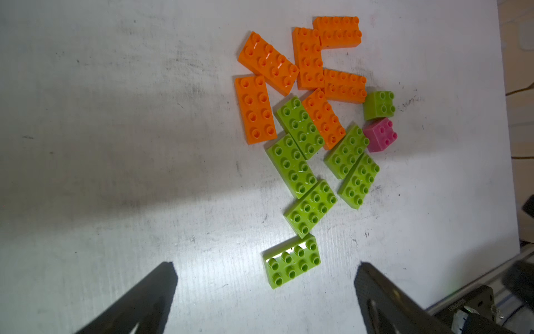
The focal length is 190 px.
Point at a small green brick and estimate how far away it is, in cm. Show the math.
Pixel: (379, 105)
Endpoints: (377, 91), (380, 117)
Apparent span = √((380 - 377)² + (117 - 91)²) = 26 px
True span ≈ 3.1 cm
Depth = focal length × true span / apparent span = 190 × 3.1 / 26 = 22.7 cm
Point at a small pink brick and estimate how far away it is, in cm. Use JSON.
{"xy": [379, 134], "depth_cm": 23.5}
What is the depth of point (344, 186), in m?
0.230
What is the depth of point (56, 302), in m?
0.145
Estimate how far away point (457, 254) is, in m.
0.314
